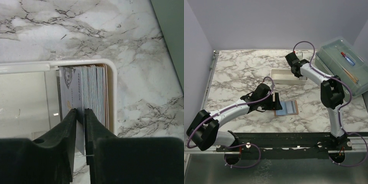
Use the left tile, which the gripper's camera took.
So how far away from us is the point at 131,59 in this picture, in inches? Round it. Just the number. 9
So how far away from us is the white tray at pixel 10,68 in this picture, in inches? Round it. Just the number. 7
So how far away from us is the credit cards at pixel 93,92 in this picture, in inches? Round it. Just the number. 6
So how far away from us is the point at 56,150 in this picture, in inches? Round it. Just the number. 2
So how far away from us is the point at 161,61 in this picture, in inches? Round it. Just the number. 10
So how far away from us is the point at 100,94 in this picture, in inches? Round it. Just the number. 6
